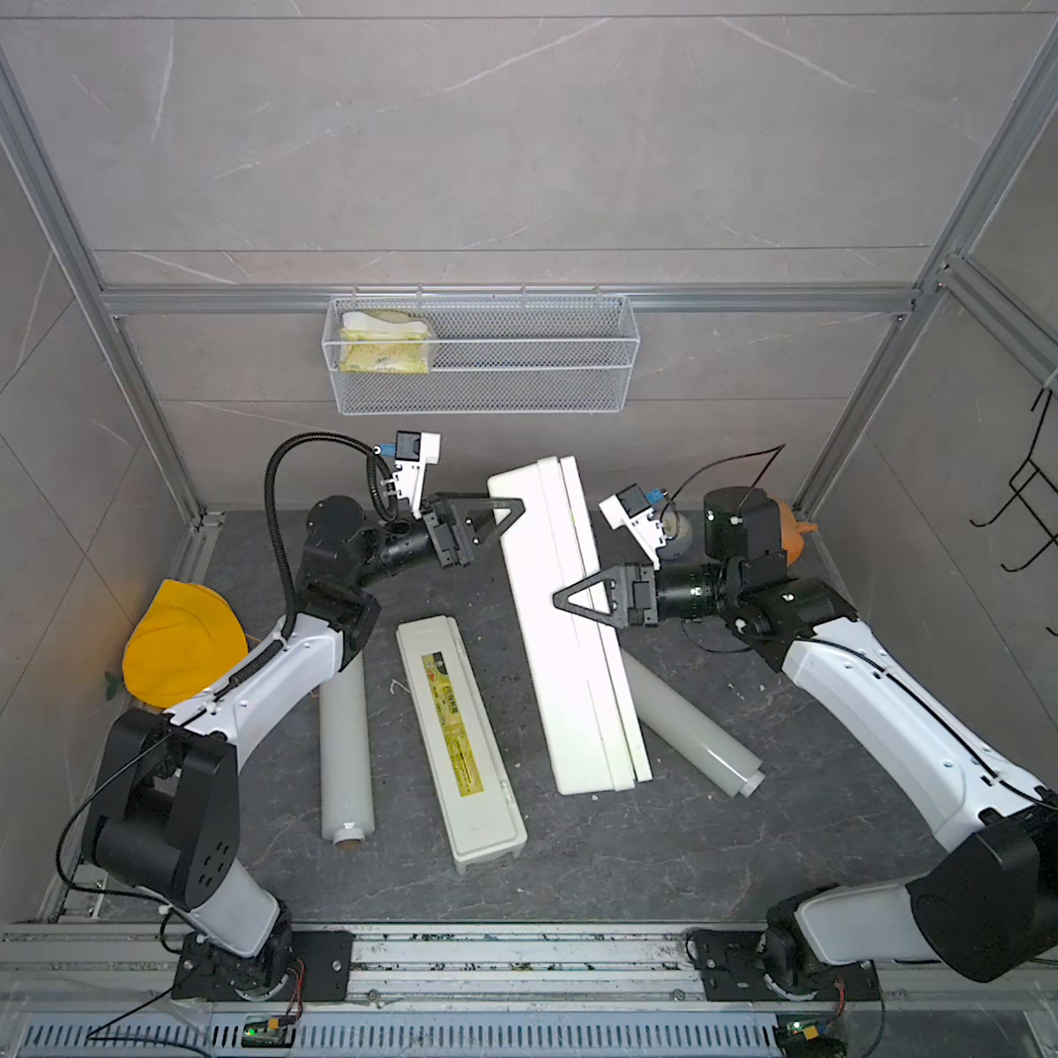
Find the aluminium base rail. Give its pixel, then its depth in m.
(60, 991), 0.737 m
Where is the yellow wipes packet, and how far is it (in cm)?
(372, 343), 88.6 cm
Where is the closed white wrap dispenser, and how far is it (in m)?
(480, 813), 0.792 m
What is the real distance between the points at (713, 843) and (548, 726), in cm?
36.6
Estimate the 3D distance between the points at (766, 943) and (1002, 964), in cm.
29.9
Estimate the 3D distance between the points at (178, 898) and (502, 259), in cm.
84.1
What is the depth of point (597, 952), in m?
0.774
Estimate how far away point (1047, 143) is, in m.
0.765
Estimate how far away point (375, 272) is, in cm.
91.1
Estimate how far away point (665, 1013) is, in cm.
72.7
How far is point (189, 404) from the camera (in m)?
1.088
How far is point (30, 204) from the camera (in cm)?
81.4
